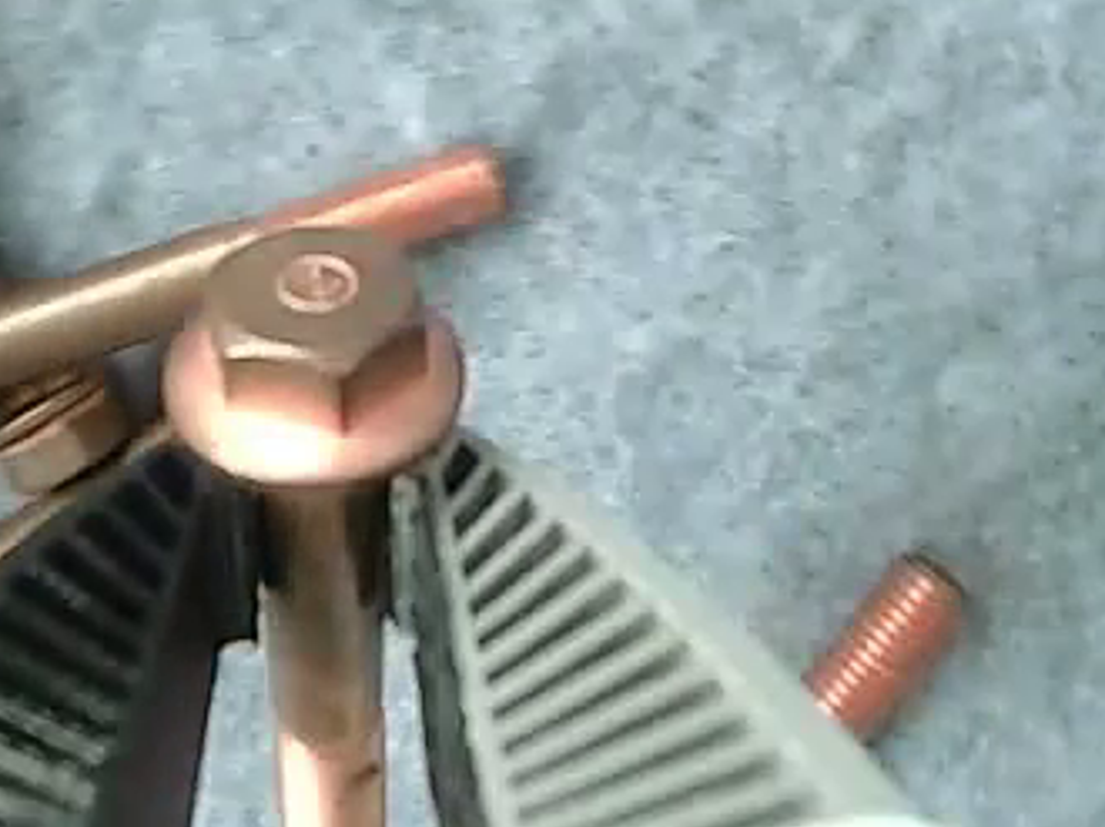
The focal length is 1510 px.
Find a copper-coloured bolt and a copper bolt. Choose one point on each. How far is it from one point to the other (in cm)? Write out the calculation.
Copper-coloured bolt: at (309, 376), depth ≈ 10.5 cm
Copper bolt: at (865, 678), depth ≈ 17.1 cm
Gap across the image ≈ 7.2 cm
Depth gap = 17.1 − 10.5 = 6.6 cm
Straight-line distance = √(gap across the image² + depth gap²) = √(7.2² + 6.6²) = 9.8 cm
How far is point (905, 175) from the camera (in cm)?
16.3
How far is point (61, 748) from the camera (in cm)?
9.0
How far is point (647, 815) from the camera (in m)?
0.083
